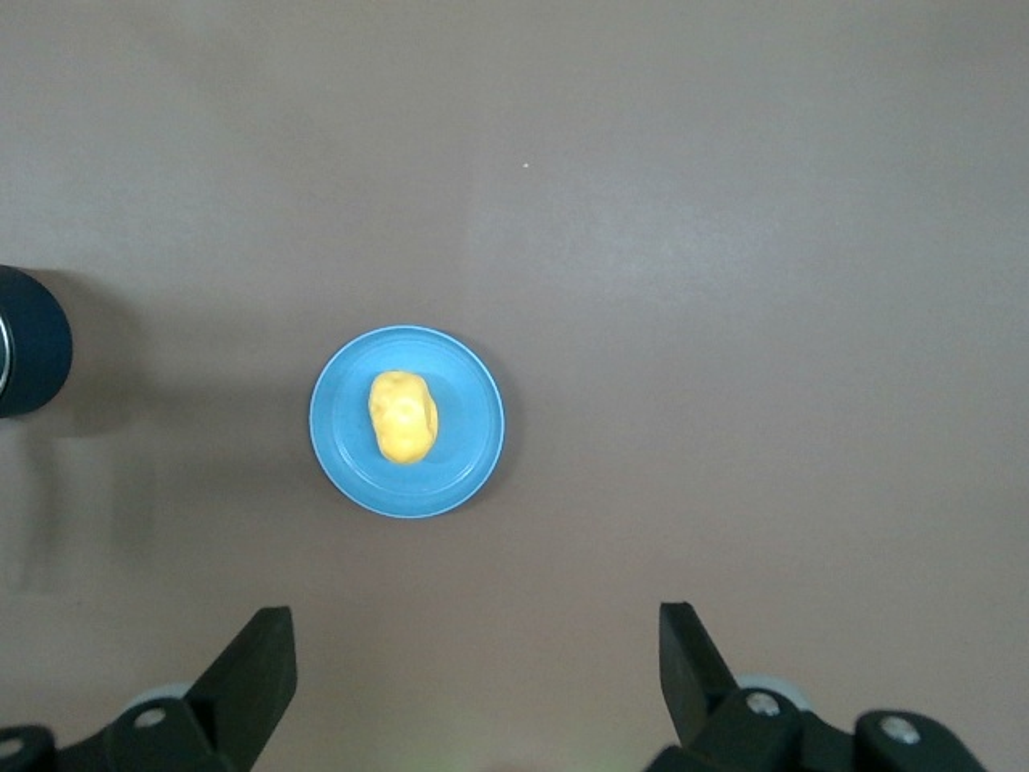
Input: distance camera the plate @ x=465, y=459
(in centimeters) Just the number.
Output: 64.8
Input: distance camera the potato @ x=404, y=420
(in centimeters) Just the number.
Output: 59.3
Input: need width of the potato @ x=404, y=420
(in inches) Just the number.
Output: 2.5
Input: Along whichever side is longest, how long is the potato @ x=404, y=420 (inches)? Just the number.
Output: 3.7
